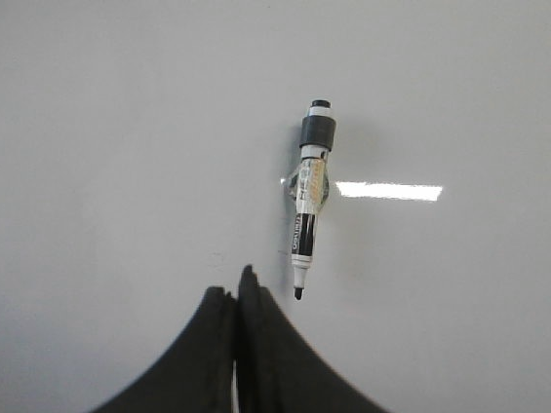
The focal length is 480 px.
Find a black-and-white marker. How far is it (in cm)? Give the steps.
Location: (309, 198)
Endpoints: (298, 298), (321, 101)
Span in the image = √((321 - 298)² + (298 - 101)²) = 198 px
True span ≈ 13.9 cm
Distance from the camera = focal length · true span / span in the image = 480 · 13.9 / 198 = 33.7 cm
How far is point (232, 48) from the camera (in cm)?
35.9
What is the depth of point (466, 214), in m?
0.349
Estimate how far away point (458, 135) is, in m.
0.351
